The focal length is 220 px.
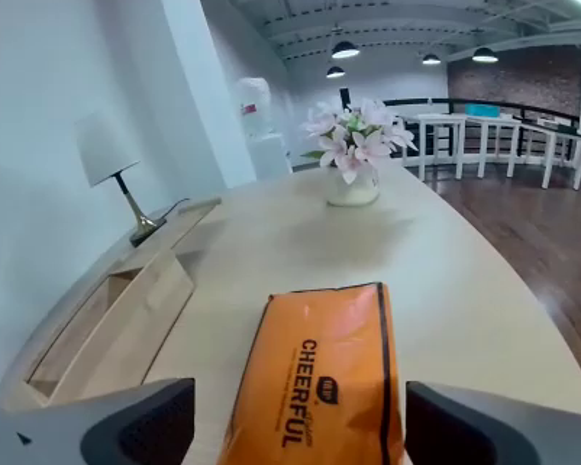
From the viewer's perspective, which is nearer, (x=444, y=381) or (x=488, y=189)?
(x=444, y=381)

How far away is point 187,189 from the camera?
1208 millimetres

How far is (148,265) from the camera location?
0.794ft

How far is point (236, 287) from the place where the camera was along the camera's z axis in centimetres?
29.5

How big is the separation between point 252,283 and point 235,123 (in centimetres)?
146.1

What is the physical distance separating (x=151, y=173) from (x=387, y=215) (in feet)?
3.62

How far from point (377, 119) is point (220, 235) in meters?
0.38

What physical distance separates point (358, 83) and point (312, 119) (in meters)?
5.54

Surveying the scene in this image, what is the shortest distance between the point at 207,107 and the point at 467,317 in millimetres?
1358

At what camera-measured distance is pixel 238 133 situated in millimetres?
1484

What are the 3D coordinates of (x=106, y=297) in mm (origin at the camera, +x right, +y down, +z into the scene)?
(-278, 84, 264)

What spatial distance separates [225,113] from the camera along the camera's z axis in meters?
1.31

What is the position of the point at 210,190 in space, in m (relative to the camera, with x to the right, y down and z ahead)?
(-0.443, -0.243, 1.210)

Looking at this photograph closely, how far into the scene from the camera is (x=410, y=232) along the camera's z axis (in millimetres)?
307

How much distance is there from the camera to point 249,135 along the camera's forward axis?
5.685 feet

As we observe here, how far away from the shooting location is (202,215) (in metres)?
0.39

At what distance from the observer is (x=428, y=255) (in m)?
0.25

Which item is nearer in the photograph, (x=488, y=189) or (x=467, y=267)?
(x=467, y=267)

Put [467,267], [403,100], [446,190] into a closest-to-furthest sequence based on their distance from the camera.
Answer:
[467,267] < [446,190] < [403,100]

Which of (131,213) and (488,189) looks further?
(488,189)

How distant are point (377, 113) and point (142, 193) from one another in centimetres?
101.3

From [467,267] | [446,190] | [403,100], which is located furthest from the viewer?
[403,100]

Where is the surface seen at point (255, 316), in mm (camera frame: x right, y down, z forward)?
(-41, 96, 237)
